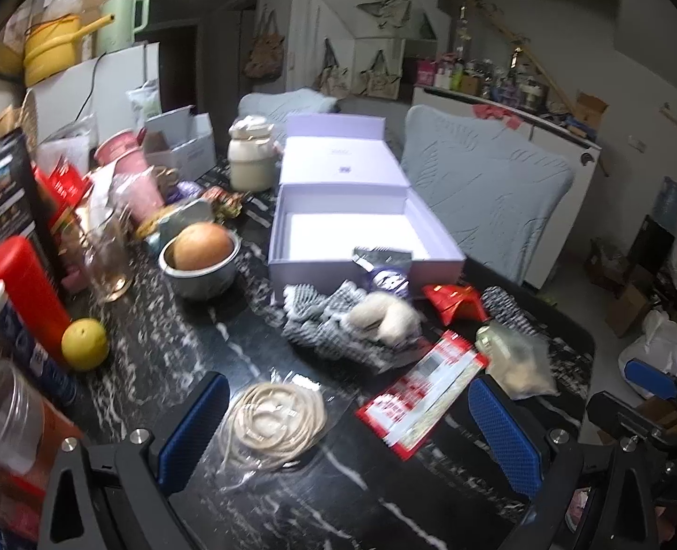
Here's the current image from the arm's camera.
1. Tell me the distance from the viewpoint to the surface at (371, 60).
1) 114cm
2) 362cm
3) 203cm
4) 645cm
3) 203cm
2. Tell me the distance from the viewpoint to the surface at (293, 446).
1) 27cm
2) 18cm
2) 18cm
3. Tell me the distance from the viewpoint to the surface at (319, 218).
1) 48cm
2) 102cm
1) 48cm
4. Tell me the distance from the viewpoint to the surface at (121, 238).
1) 33cm
2) 50cm
3) 111cm
4) 74cm
1) 33cm
5. Tell me the distance from the viewpoint to the surface at (238, 474).
1) 2cm
2) 4cm
3) 8cm
4) 17cm
4) 17cm
